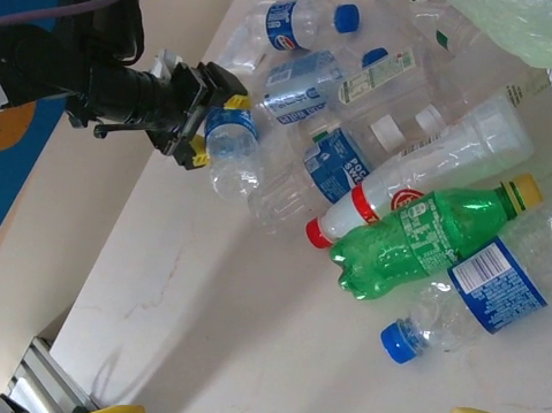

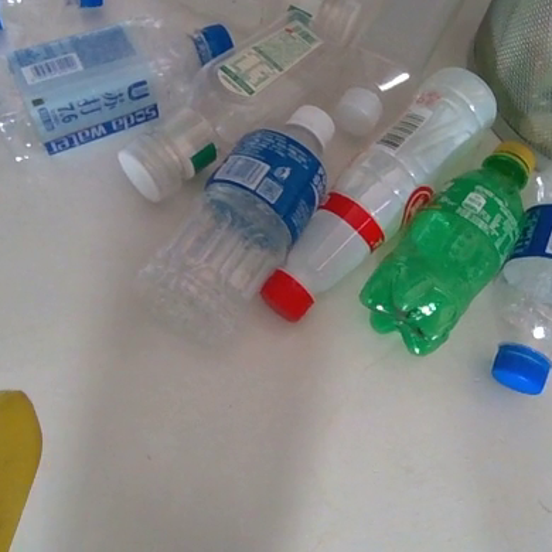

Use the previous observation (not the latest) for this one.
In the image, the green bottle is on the right.
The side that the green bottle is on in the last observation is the right.
